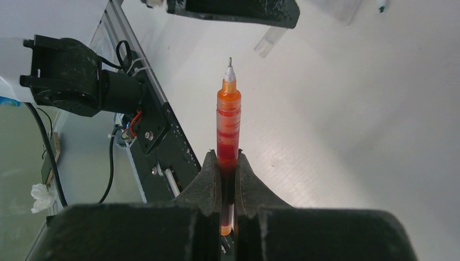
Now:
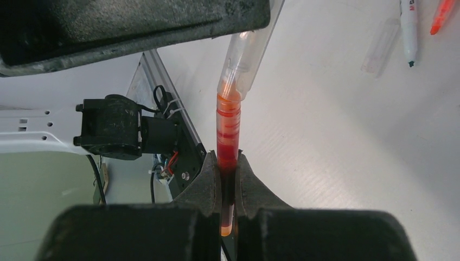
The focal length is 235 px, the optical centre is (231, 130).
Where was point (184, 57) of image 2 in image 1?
[152, 13]
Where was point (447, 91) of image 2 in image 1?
[411, 34]
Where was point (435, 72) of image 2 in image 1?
[402, 17]
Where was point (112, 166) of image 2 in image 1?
[65, 135]
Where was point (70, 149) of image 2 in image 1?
[13, 91]
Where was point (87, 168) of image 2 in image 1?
[35, 141]
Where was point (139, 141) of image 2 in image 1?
[99, 94]
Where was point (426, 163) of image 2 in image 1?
[388, 103]
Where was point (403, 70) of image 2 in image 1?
[374, 16]
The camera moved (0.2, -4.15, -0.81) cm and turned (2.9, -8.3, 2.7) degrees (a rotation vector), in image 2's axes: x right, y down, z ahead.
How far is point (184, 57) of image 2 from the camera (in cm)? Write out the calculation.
Same point in image 1: (152, 13)
Lens distortion: small
With the camera's turn undone = (152, 13) rotated by (-2.9, 8.3, -2.7) degrees = (185, 34)
Parallax in y = 34 - 57 = -23 px
Pixels from centre = 34 - 130 = -96 px
Depth = (focal length * move down - pixels from centre * move ahead) / parallax = (235 * (-4.15) - (-96) * (-0.81)) / (-23) = (-975.25 - 77.76) / (-23) = -1053.01 / (-23) = 45.8 cm
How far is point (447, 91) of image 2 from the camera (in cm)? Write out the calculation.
Same point in image 1: (411, 34)
Lens distortion: small
With the camera's turn undone = (411, 34) rotated by (-2.9, 8.3, -2.7) degrees = (462, 26)
Parallax in y = 26 - 91 = -65 px
Pixels from centre = 26 - 130 = -104 px
Depth = (focal length * move down - pixels from centre * move ahead) / parallax = (235 * (-4.15) - (-104) * (-0.81)) / (-65) = (-975.25 - 84.24) / (-65) = -1059.49 / (-65) = 16.3 cm
